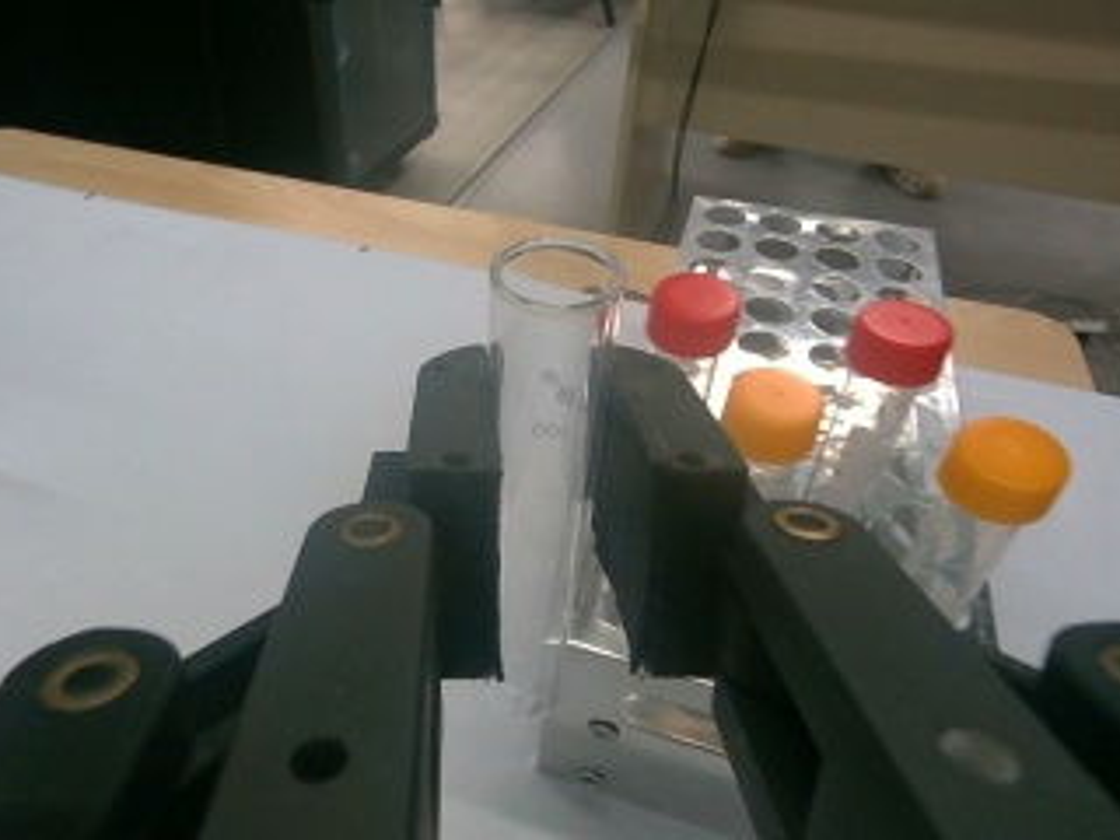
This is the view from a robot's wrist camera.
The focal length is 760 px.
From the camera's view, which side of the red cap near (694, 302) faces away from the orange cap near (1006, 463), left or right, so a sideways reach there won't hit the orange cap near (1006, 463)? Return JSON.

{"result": "left"}

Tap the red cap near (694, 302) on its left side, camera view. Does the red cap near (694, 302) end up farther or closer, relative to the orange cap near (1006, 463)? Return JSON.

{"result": "closer"}

